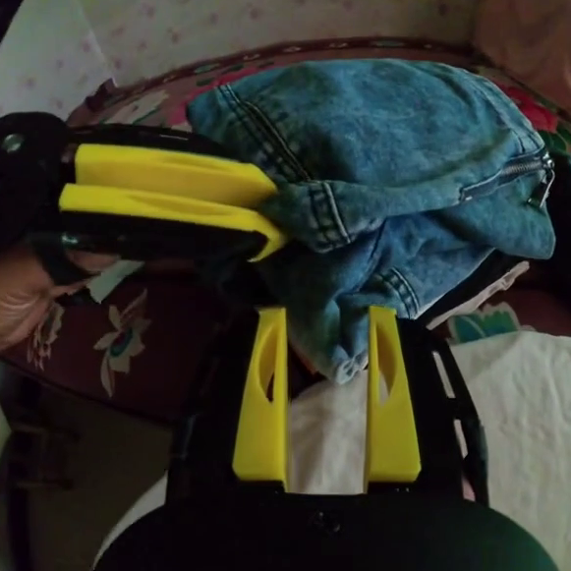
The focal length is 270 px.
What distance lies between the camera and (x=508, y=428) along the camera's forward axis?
0.586 feet

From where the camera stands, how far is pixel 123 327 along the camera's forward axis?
415mm

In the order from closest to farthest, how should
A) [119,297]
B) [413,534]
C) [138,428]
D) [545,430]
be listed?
[413,534]
[545,430]
[138,428]
[119,297]

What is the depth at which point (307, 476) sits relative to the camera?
208 mm

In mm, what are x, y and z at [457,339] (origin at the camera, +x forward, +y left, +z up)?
(284, -206, -63)

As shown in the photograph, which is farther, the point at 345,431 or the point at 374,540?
the point at 345,431

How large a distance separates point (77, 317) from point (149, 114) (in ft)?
3.591

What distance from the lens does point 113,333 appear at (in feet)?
1.361

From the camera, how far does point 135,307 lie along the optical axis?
0.428 metres

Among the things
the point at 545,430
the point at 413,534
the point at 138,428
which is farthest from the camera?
the point at 138,428

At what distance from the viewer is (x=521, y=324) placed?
0.882ft

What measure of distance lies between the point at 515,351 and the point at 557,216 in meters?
0.244

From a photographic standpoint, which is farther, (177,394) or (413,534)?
(177,394)

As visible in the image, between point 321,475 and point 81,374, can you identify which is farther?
point 81,374

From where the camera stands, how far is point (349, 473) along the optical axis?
201 millimetres

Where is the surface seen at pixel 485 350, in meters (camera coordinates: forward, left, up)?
(0.223, -0.199, -0.063)

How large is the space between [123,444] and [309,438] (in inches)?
11.64

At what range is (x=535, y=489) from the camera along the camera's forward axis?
0.139 meters

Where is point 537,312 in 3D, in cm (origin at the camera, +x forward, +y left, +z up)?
(26.9, -33.7, -2.9)

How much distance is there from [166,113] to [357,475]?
4.455 ft

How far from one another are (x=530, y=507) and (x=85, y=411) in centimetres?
61.6

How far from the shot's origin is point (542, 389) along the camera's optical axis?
0.604 feet

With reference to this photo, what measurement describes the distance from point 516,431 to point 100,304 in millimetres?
635
